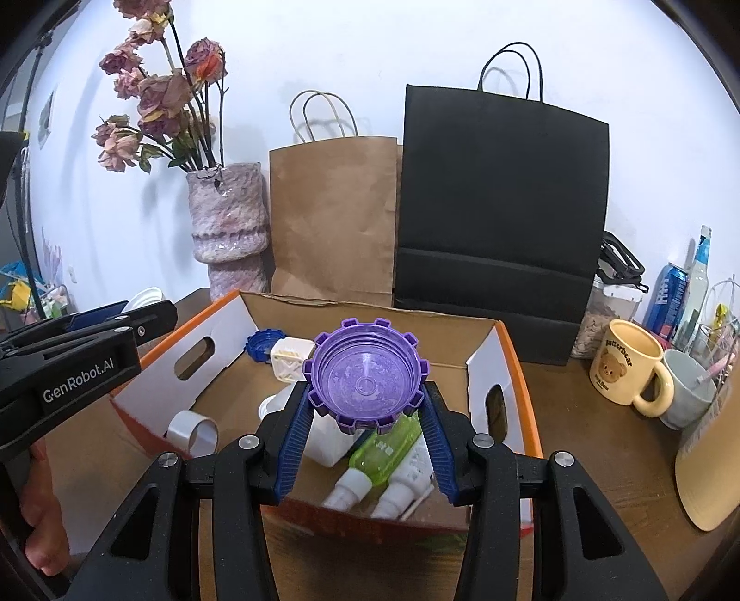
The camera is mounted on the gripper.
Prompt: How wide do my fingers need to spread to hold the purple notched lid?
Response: Around 0.051 m

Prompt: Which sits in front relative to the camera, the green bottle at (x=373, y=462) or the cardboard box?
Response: The green bottle

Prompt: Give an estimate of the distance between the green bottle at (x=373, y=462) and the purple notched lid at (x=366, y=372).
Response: Around 0.099 m

